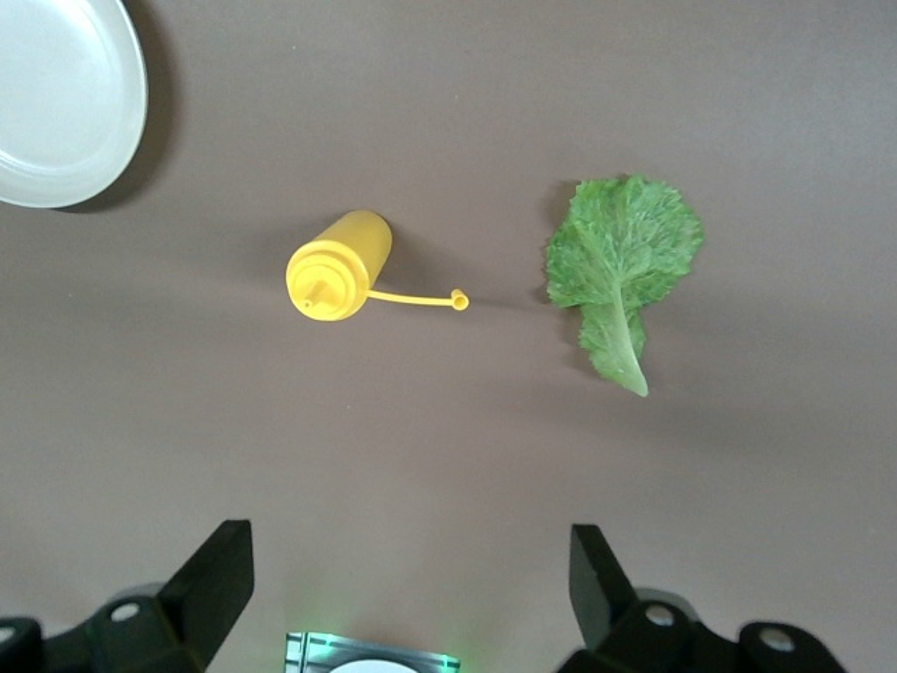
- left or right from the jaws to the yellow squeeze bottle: Left.
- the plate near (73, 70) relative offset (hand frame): Left: 10.5 in, up: 9.0 in and forward: 10.4 in.
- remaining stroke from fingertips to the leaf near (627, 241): 10.5 in.
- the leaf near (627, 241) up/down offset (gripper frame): Up: 4.1 in.
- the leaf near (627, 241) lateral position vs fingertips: Right: 5.8 in.
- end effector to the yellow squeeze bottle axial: 5.7 in.
